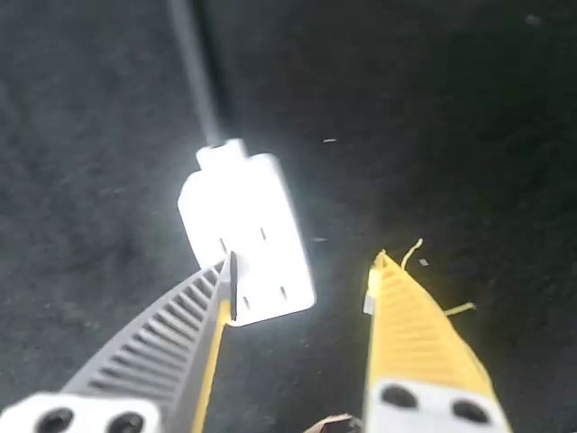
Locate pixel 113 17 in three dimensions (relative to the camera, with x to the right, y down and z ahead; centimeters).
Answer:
(-4.2, -4.9, 10.5)

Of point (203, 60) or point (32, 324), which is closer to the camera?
point (203, 60)

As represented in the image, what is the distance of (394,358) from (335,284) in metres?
0.067

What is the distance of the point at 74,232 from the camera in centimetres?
13.2

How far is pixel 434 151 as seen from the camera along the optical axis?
0.434 ft

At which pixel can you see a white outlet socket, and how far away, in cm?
[246,236], 12.4 cm

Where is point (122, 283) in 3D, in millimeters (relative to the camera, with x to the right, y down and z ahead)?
(-54, 25, 142)

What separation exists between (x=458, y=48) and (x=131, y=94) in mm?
93

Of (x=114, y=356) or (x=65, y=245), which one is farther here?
(x=65, y=245)

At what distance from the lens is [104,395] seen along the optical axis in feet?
0.247

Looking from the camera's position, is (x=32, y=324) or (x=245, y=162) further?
(x=32, y=324)

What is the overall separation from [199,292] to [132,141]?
4.9 centimetres

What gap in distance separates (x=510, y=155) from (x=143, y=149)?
115 millimetres

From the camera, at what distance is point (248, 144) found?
12.4cm

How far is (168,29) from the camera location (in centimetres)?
10.7

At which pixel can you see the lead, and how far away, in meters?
(195, 72), 0.112 meters

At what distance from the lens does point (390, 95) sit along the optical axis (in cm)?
12.3

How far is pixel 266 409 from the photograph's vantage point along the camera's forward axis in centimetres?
18.5

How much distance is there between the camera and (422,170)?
0.135 meters
